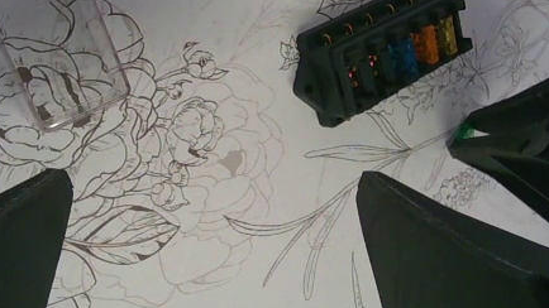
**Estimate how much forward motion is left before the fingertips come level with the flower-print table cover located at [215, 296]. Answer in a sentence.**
For the fingertips to be even with the flower-print table cover located at [215, 296], the arm must advance 0.3 in.

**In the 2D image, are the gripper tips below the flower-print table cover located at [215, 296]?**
No.

